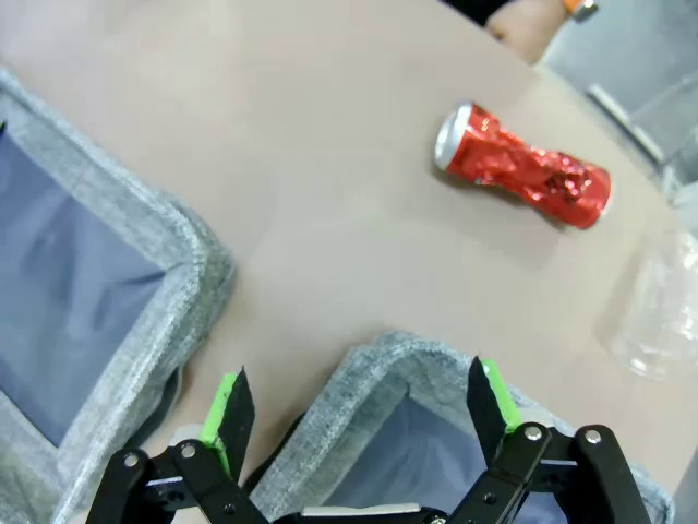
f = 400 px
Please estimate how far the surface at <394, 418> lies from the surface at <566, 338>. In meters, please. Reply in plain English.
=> Measured in 3D, the distance from the surface at <394, 418> to the surface at <566, 338> is 0.146 m.
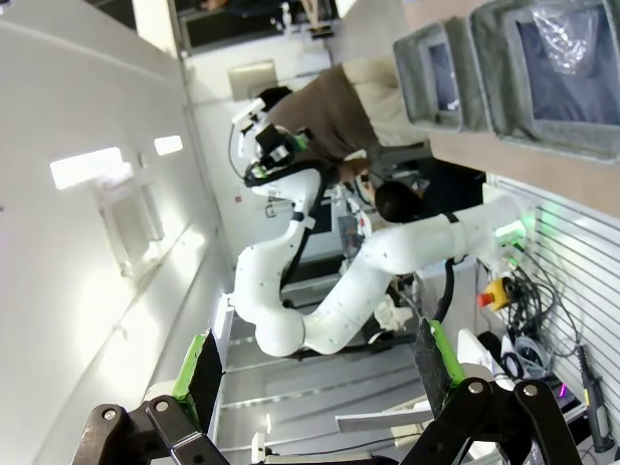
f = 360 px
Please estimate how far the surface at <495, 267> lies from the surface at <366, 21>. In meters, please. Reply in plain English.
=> Measured in 3D, the distance from the surface at <495, 267> to the surface at <366, 21> is 3.436 m.
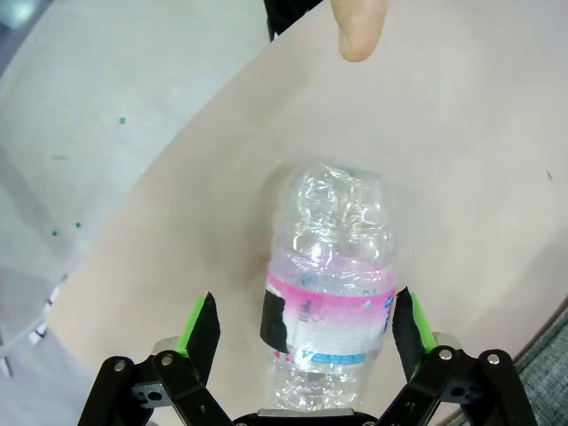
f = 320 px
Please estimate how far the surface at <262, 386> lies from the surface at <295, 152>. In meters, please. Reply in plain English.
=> Measured in 3D, the distance from the surface at <262, 386> to the surface at <295, 152> is 0.142 m.
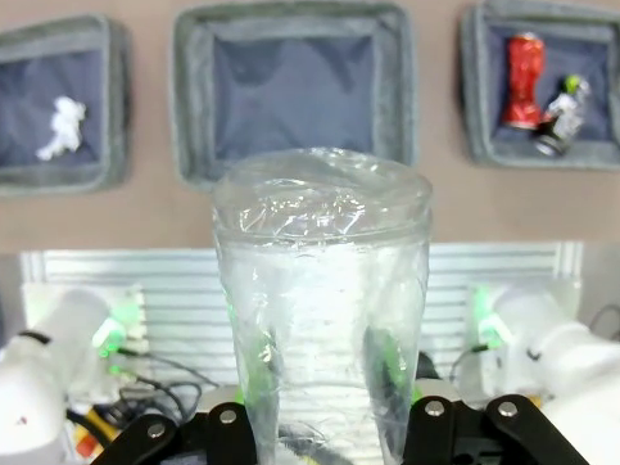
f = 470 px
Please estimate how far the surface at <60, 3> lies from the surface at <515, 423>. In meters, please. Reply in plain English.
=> Measured in 3D, the distance from the surface at <60, 3> to the surface at <515, 423> is 0.721 m.
